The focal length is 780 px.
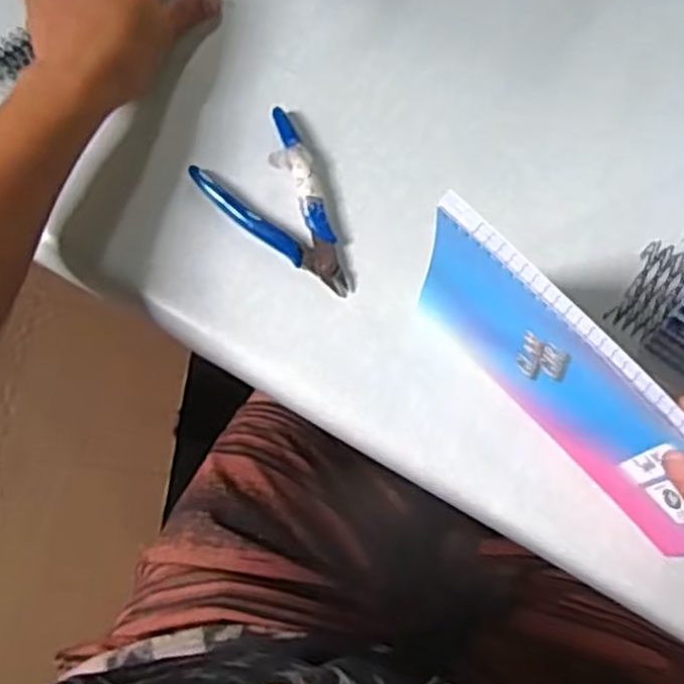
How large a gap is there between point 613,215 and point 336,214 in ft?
0.566

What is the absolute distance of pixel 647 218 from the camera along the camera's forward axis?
467 millimetres

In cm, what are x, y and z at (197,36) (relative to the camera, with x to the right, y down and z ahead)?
(-9.1, -20.1, 50.7)

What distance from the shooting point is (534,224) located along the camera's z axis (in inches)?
18.53

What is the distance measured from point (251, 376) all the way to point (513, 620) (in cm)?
25.4

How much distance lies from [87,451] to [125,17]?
0.340 m

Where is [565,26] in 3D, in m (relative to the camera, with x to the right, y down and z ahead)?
(0.154, -0.218, 0.507)

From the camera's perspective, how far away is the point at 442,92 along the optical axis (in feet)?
1.646

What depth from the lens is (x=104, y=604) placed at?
0.629 m

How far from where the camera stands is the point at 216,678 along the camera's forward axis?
332mm

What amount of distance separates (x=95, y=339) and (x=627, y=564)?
43.7cm

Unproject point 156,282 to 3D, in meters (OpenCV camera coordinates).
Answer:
(-0.107, -0.038, 0.475)

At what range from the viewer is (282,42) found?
509 millimetres

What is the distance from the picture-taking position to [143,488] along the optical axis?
2.171ft

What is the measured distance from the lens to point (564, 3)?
51.1cm

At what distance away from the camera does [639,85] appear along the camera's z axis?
49.4cm
